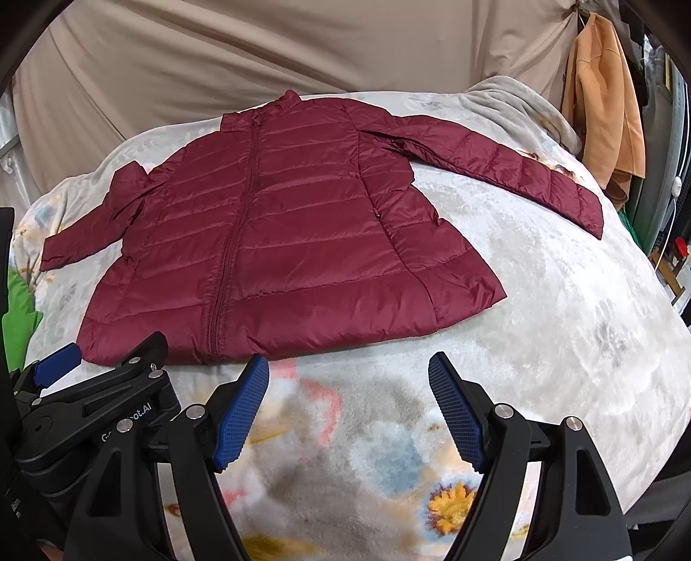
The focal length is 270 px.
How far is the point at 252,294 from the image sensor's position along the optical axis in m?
0.25

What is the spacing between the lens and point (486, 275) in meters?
0.26

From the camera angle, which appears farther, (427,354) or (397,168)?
(397,168)

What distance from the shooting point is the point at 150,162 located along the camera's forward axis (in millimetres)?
475

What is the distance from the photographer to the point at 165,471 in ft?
0.58

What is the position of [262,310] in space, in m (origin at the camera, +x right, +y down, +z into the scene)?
(-0.078, 0.018, 0.240)

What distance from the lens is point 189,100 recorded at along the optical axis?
0.45 meters

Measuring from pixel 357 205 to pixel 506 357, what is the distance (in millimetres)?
257

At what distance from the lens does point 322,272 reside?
267 mm

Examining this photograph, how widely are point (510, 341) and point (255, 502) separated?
0.29 m

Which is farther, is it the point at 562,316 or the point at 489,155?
the point at 489,155

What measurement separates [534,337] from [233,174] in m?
0.51

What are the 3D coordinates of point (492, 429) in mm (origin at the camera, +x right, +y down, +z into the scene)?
(47, 44, 67)

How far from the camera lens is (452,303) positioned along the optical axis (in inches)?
9.66

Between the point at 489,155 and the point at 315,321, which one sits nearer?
the point at 315,321

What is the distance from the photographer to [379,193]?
1.136 feet

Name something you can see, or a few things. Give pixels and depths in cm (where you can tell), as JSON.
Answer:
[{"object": "orange garment", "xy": [605, 112]}, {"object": "maroon quilted jacket", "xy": [276, 241], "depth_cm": 29.7}, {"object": "floral blanket", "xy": [561, 327], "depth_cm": 23.7}]

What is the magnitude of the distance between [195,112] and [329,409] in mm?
728
